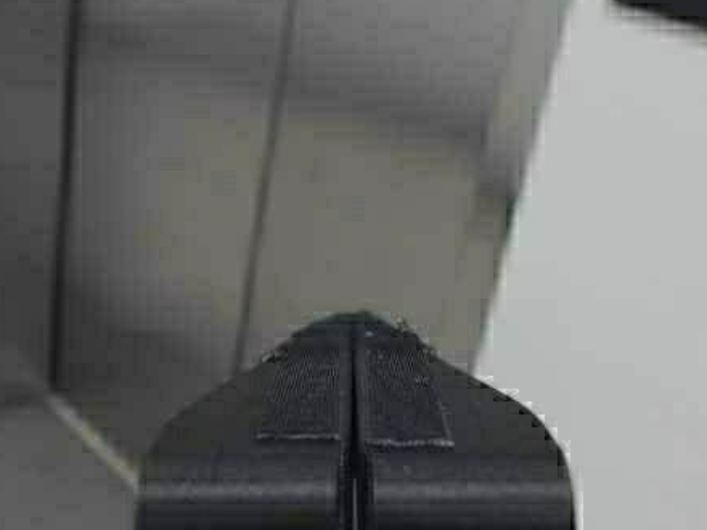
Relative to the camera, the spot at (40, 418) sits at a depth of 1.89 m.
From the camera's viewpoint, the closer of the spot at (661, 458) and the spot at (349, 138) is the spot at (661, 458).
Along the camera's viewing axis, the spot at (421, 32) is 1.15 m out.
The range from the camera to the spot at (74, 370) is 1.87 m.
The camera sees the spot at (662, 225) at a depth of 0.73 m.
